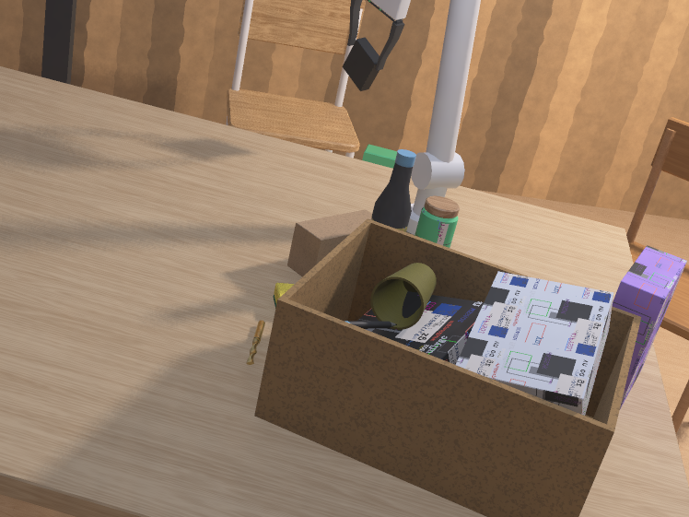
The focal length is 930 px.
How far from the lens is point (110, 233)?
1.500 m

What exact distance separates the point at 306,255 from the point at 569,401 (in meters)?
0.591

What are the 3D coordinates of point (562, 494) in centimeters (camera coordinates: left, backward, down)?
(-24.2, -103.1, 26.2)

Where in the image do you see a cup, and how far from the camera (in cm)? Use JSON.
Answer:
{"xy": [397, 291], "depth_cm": 127.3}

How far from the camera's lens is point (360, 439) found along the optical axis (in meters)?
1.108

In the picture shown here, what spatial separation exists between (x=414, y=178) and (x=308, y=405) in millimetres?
702

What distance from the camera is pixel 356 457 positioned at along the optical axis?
1.120 m

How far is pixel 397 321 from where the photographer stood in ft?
3.993

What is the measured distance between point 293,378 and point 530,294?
12.17 inches

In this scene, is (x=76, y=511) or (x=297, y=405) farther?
(x=297, y=405)

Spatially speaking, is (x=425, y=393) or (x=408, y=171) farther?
(x=408, y=171)

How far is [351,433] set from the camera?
1110 mm

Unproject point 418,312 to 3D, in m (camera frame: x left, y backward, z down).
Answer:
(-0.097, -1.219, 0.071)

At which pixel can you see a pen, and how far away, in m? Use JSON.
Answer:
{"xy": [373, 324], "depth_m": 1.158}

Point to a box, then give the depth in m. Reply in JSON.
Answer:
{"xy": [362, 64], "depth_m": 1.905}

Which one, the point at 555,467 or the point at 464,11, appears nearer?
the point at 555,467

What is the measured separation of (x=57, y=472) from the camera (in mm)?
999

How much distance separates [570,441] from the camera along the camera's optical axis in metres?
1.004

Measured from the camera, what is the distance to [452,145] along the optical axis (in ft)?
5.519

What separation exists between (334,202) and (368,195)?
9.5 cm
